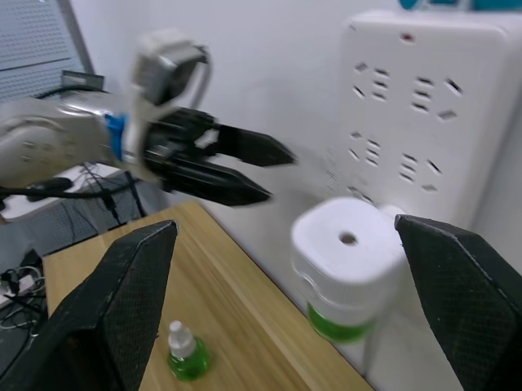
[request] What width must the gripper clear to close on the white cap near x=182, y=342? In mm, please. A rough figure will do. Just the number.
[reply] 26
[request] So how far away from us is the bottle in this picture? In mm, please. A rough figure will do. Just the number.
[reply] 353
